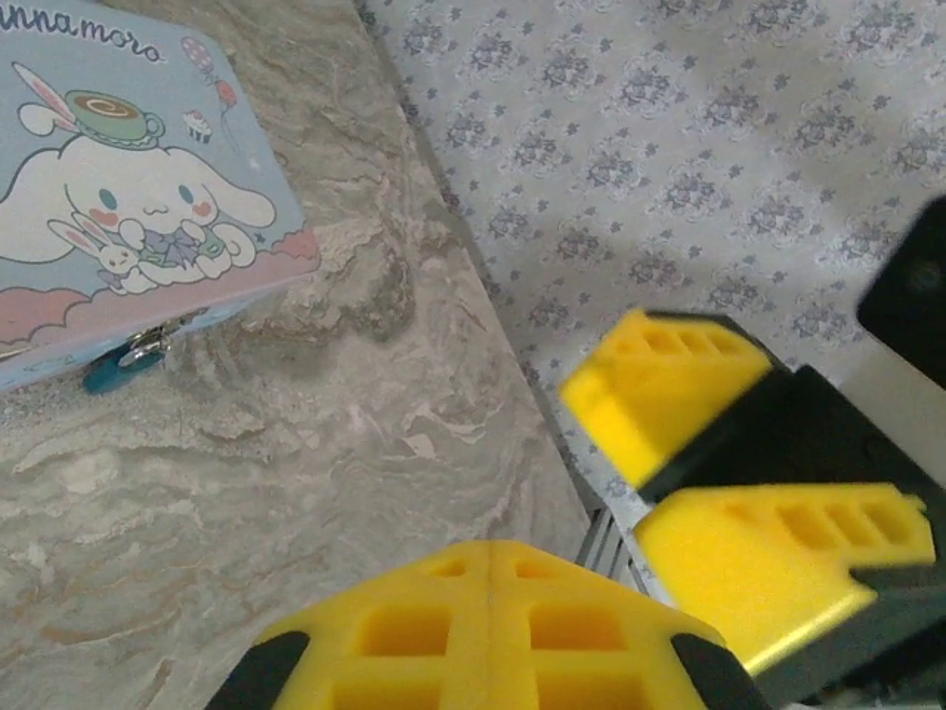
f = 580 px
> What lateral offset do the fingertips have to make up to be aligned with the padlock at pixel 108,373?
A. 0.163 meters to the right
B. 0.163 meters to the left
B. 0.163 meters to the left
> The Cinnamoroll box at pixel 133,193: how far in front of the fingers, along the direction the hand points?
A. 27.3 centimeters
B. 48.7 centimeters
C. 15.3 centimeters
C. 15.3 centimeters
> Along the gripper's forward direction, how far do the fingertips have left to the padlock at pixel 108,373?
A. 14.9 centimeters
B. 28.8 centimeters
A. 14.9 centimeters
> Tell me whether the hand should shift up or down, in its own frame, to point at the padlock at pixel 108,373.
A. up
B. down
B. down
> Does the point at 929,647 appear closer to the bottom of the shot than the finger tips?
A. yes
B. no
A. yes
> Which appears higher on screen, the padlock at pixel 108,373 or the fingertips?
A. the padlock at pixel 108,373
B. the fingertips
A. the padlock at pixel 108,373
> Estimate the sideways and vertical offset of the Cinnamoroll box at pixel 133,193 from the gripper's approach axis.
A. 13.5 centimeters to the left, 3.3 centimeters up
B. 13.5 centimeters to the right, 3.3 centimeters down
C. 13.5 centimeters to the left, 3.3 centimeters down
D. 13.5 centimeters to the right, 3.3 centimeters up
A. 13.5 centimeters to the left, 3.3 centimeters up
